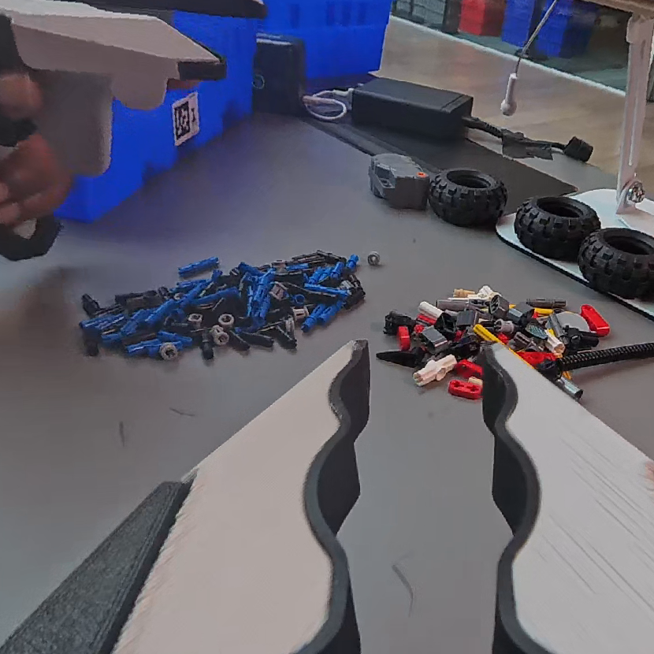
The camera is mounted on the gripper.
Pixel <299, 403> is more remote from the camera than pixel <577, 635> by 5 centimetres.
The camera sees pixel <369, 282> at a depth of 38 centimetres.
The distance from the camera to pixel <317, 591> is 7 centimetres.
